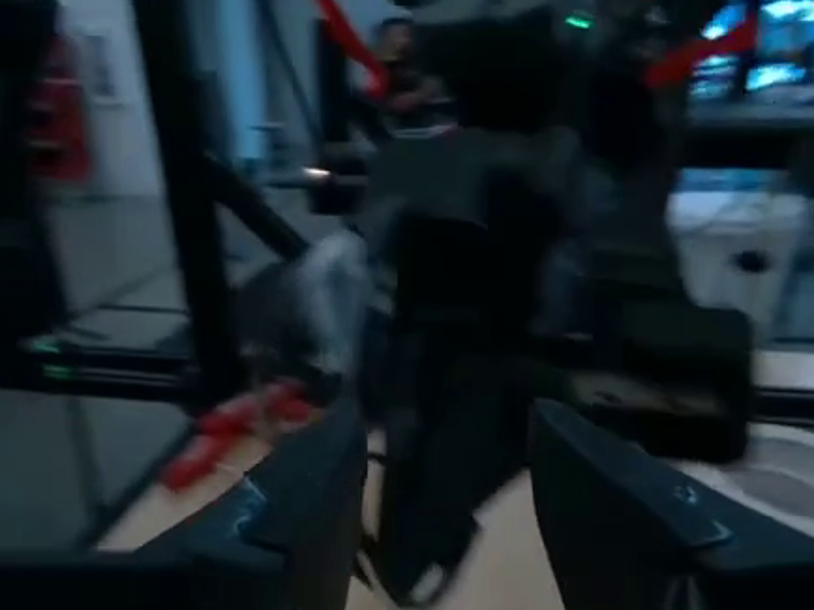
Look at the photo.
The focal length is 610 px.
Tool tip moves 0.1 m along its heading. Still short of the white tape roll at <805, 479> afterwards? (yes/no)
Yes.

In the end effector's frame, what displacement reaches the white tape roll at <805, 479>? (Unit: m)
0.25 m to the right; 0.17 m down; 0.22 m forward.

